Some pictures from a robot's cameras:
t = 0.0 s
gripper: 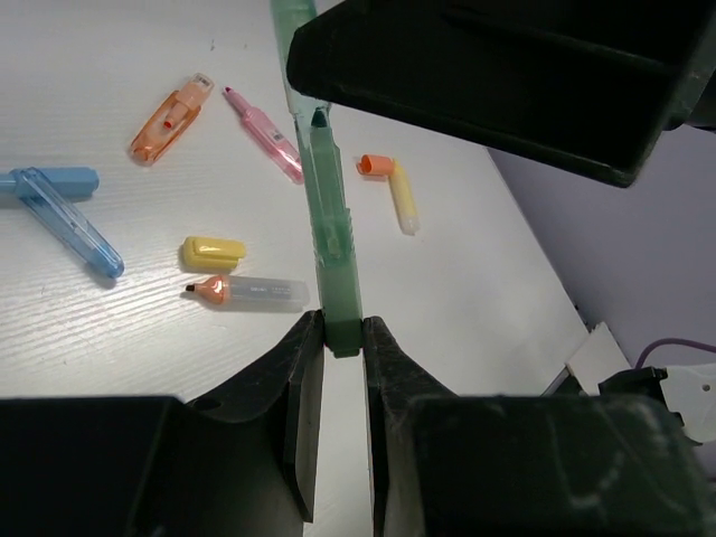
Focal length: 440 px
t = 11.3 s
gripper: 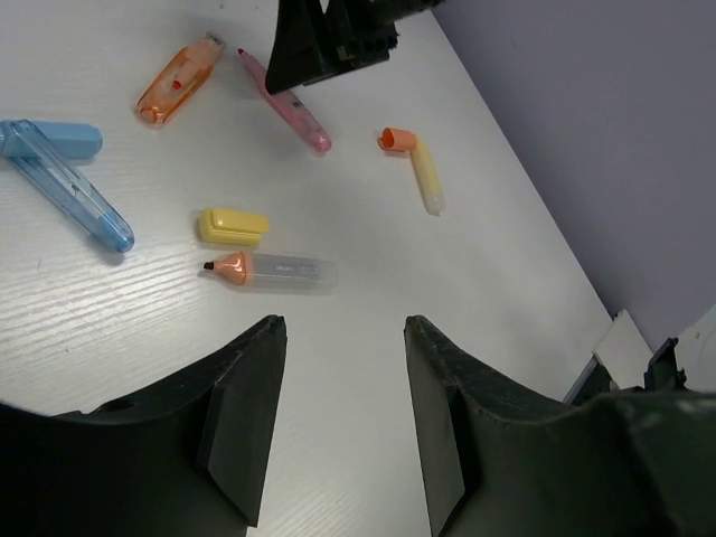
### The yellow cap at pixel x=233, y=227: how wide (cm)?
Approx. 2.4 cm

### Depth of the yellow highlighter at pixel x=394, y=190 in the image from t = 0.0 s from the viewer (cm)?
Approx. 53.0 cm

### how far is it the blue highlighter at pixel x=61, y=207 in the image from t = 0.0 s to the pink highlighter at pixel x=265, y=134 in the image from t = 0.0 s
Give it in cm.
Approx. 20.3 cm

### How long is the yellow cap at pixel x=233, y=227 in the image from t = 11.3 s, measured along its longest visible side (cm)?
Approx. 4.7 cm

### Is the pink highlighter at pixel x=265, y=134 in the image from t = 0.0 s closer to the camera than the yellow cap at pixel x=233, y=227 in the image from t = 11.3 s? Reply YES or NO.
NO

